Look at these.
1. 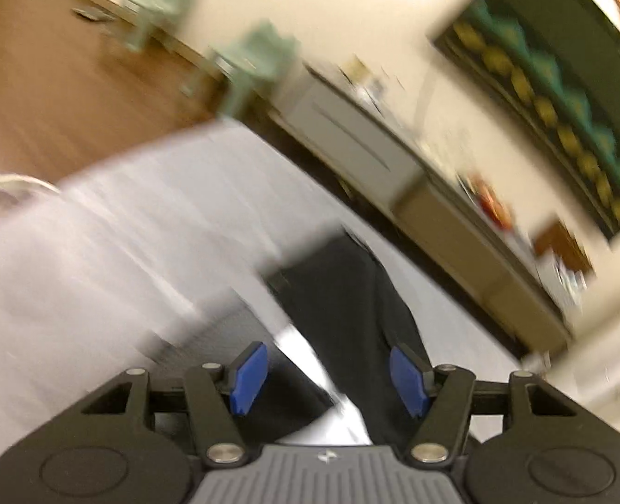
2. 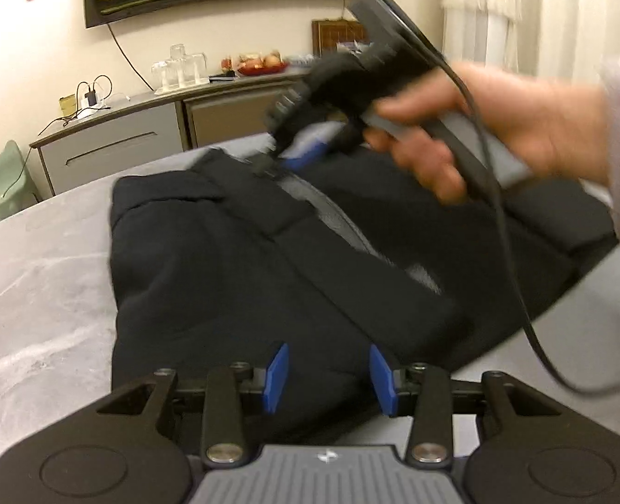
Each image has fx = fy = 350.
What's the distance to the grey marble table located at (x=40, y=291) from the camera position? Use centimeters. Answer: 21 centimetres.
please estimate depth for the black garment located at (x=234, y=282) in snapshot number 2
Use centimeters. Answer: 20 centimetres.
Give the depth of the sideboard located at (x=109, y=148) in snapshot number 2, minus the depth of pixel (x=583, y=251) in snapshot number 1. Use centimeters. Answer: -29 centimetres.
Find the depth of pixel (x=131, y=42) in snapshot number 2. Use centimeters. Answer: 120 centimetres.
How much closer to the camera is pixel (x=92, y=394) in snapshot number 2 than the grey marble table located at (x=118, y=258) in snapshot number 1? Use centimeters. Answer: 14 centimetres.
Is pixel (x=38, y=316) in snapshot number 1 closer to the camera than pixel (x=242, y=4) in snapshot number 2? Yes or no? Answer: Yes.
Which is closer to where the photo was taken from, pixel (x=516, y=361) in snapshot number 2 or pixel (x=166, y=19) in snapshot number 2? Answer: Pixel (x=516, y=361) in snapshot number 2.
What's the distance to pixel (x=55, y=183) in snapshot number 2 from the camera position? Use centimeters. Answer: 111 centimetres.
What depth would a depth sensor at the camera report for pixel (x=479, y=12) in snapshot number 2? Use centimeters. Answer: 131 centimetres.
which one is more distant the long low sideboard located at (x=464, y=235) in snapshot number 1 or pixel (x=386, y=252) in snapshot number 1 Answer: The long low sideboard located at (x=464, y=235) in snapshot number 1.
